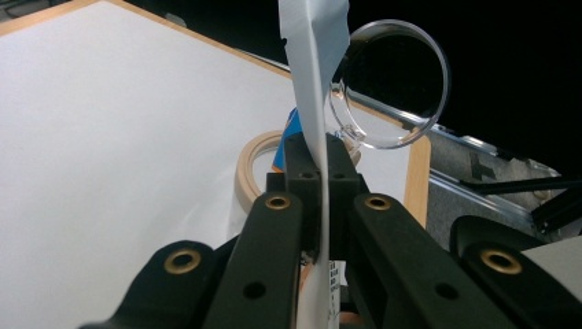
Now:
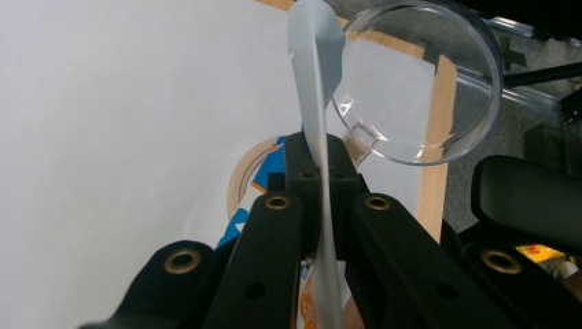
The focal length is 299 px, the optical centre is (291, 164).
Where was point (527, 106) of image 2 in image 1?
[502, 214]
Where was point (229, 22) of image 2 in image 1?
[247, 81]
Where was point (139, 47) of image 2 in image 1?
[171, 85]
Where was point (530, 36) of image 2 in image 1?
[495, 155]
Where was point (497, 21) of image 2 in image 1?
[468, 140]
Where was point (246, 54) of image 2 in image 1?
[257, 103]
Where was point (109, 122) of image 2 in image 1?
[133, 132]
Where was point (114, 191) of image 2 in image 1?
[124, 184]
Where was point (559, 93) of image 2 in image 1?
[528, 206]
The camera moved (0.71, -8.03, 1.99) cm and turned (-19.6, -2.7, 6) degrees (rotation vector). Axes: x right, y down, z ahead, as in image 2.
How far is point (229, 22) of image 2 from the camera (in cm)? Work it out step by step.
Match in image 1: (247, 81)
Lens distortion: small
With the camera's turn undone = (247, 81) rotated by (19.6, 2.7, -6) degrees = (239, -39)
Parallax in y = -39 - 22 = -61 px
Pixels from centre = -39 - 164 = -203 px
Depth = (focal length * move down - pixels from centre * move ahead) / parallax = (299 * (-8.03) - (-203) * 1.99) / (-61) = (-2400.97 - (-403.97)) / (-61) = -1997 / (-61) = 32.7 cm
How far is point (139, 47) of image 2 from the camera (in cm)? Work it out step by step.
Match in image 1: (171, 85)
Lens distortion: small
With the camera's turn undone = (171, 85) rotated by (19.6, 2.7, -6) degrees = (155, -22)
Parallax in y = -22 - 47 = -69 px
Pixels from centre = -22 - 164 = -186 px
Depth = (focal length * move down - pixels from centre * move ahead) / parallax = (299 * (-8.03) - (-186) * 1.99) / (-69) = (-2400.97 - (-370.14)) / (-69) = -2030.83 / (-69) = 29.4 cm
